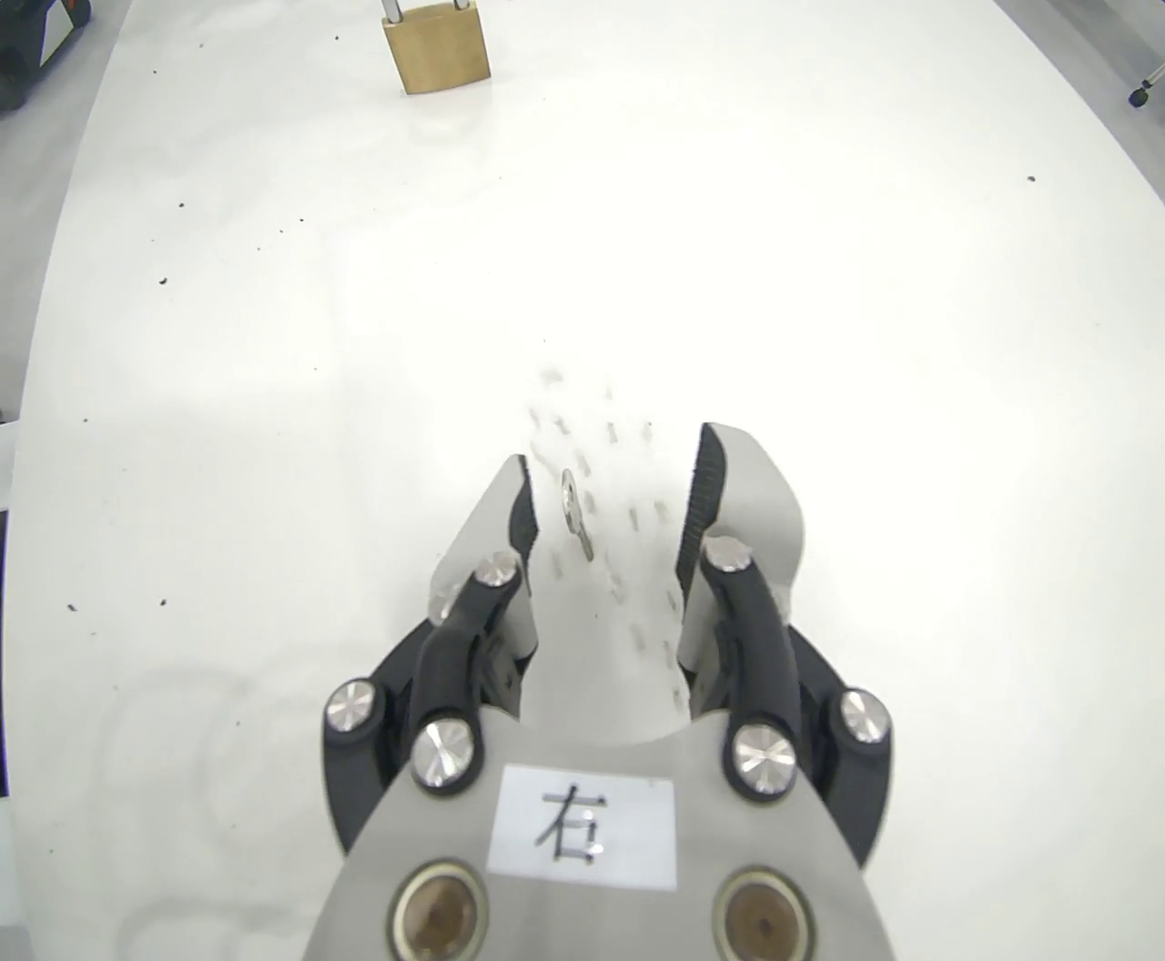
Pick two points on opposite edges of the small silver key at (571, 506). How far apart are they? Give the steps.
Real size ~ 2.9 cm
Opposite edges: (562, 474), (586, 559)
Size in pixels = sqrt((586 - 562)**2 + (559 - 474)**2) = 88 px
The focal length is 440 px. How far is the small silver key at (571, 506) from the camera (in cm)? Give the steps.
Depth = focal length * real size / size in pixels = 440 * 2.9 / 88 = 14.5 cm
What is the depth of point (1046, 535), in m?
0.145
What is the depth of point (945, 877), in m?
0.114
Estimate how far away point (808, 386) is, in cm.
16.2
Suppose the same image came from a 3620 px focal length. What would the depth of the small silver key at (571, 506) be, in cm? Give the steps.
Depth = focal length * real size / size in pixels = 3620 * 2.9 / 88 = 119.3 cm
